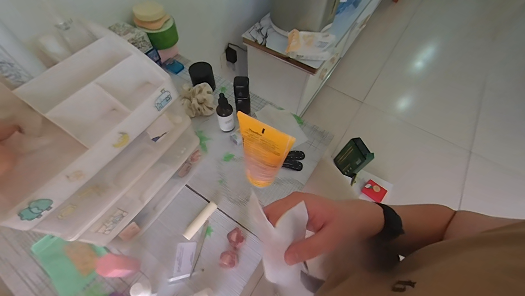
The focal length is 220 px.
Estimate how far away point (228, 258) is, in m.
0.36
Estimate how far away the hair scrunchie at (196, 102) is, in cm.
54.9
